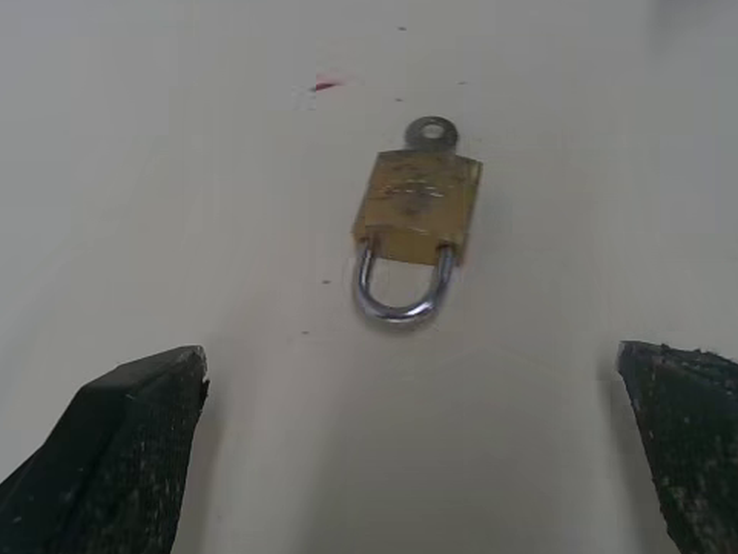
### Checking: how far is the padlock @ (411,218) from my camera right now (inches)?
4.9 inches, roughly.

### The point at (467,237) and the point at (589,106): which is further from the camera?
The more distant is the point at (589,106).

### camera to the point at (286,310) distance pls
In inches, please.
It's roughly 5.0 inches from the lens.

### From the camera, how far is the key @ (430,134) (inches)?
5.9 inches, roughly.

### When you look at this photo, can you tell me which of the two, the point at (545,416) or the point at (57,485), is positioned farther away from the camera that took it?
The farther one is the point at (545,416).

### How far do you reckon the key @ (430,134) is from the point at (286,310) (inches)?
It comes to 2.3 inches.

